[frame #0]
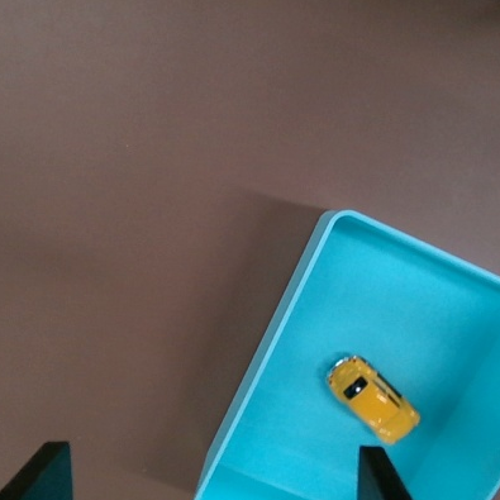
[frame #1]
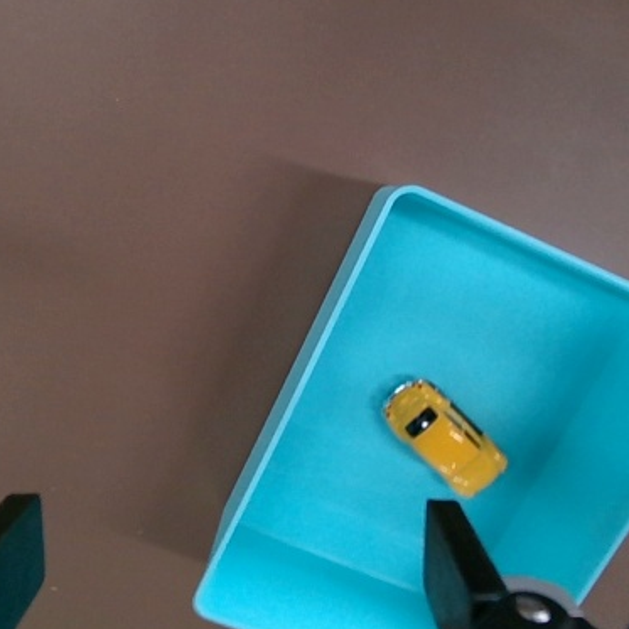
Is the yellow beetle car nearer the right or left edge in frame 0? right
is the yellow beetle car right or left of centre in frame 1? right
